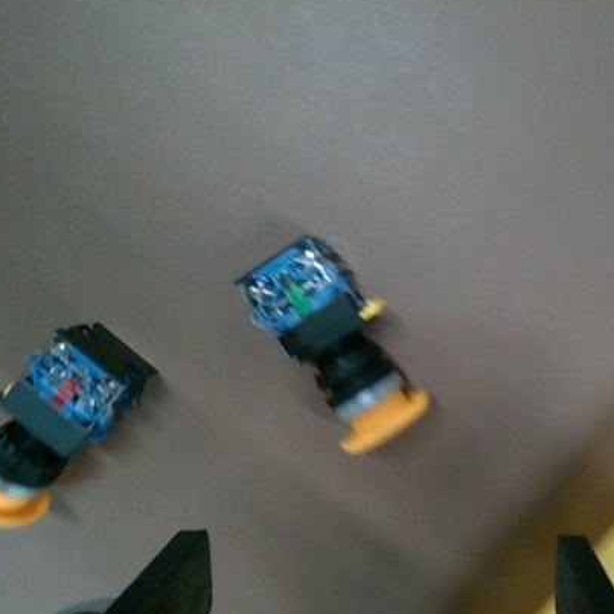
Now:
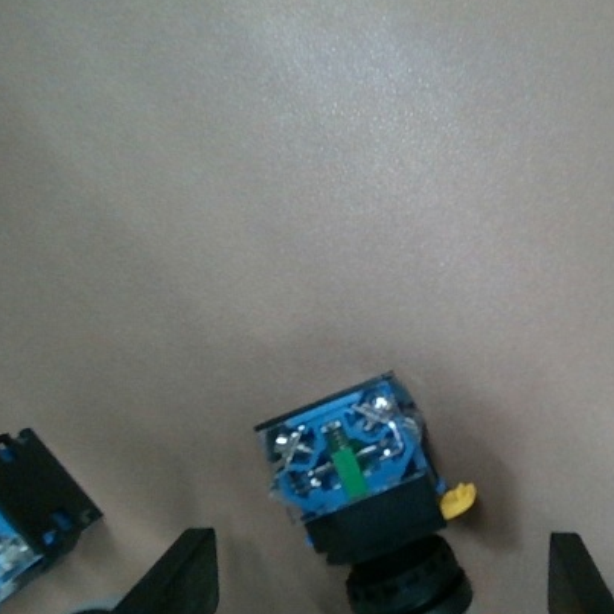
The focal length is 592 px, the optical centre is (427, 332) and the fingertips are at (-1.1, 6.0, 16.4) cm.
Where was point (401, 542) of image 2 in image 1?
[337, 338]
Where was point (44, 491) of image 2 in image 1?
[118, 355]
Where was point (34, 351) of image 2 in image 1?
[89, 270]
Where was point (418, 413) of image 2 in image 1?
[341, 262]
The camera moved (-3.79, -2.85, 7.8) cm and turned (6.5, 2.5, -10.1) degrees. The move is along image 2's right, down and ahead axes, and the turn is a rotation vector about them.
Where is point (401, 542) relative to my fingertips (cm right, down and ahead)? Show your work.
In image 1: (337, 338)
Lens distortion: small
Corrected for the turn = (337, 338) rotated by (-6.5, -2.5, 10.1) degrees = (304, 387)
Shift in y = 387 - 542 = -155 px
Pixels from centre = 387 - 332 = 55 px
Depth = (focal length * move down - pixels from centre * move ahead) / shift = (592 * (-2.85) - 55 * 7.8) / (-155) = (-1687.2 - 429) / (-155) = -2116.2 / (-155) = 13.7 cm
Right of the camera = (x - centre x) * depth / focal length = (401 - 427) * 13.7 / 592 = -0.6 cm
Down from the camera = (y - centre y) * depth / focal length = (542 - 332) * 13.7 / 592 = 4.9 cm
From the fingertips = (right, down, depth) - fingertips = (-0.6, 4.9, 13.7) - (-1.1, 6.0, 16.4) = (0.5, -1.1, -2.7) cm
Between the fingers? maybe
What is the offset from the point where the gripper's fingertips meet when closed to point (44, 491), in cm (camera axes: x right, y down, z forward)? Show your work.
In image 1: (118, 355)
Lens distortion: small
Corrected for the turn = (118, 355) rotated by (-6.5, -2.5, 10.1) degrees = (77, 365)
Shift in y = 365 - 491 = -126 px
Pixels from centre = 365 - 332 = 33 px
Depth = (focal length * move down - pixels from centre * move ahead) / shift = (592 * (-2.85) - 33 * 7.8) / (-126) = (-1687.2 - 257.4) / (-126) = -1944.6 / (-126) = 15.4 cm
Right of the camera ~ -10.1 cm
Down from the camera ~ 4.2 cm
From the fingertips = (right, down, depth) - fingertips = (-10.1, 4.2, 15.4) - (-1.1, 6.0, 16.4) = (-9.0, -1.8, -1.0) cm
Between the fingers? no
